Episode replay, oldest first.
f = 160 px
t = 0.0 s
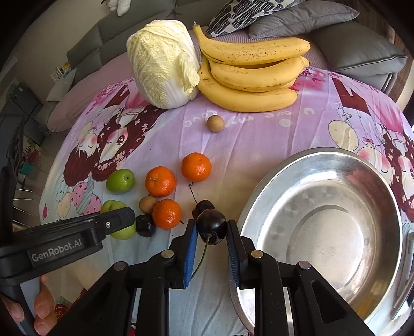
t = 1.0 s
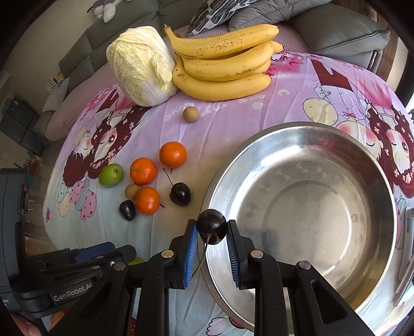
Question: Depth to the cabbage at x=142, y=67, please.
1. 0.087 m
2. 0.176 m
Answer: 2.

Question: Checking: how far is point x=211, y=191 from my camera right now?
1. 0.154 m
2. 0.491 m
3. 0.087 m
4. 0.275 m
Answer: 1.

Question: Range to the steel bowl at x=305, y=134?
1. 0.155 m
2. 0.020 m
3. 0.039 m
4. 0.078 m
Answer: 1.

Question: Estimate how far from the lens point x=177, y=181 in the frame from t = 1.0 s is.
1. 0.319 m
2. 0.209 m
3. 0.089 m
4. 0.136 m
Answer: 2.

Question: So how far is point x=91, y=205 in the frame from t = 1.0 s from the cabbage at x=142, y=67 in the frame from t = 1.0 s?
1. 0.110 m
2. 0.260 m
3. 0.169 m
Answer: 2.

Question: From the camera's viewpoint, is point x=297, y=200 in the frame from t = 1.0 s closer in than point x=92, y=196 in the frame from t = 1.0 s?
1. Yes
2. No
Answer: 1.

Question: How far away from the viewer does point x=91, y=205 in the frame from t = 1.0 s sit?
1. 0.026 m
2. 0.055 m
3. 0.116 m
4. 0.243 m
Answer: 4.

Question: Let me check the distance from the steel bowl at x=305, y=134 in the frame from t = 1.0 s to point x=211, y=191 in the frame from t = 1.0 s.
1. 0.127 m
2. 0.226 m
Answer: 1.

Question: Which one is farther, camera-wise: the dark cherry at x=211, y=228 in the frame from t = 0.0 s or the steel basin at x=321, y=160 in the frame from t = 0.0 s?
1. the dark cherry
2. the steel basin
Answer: 2.

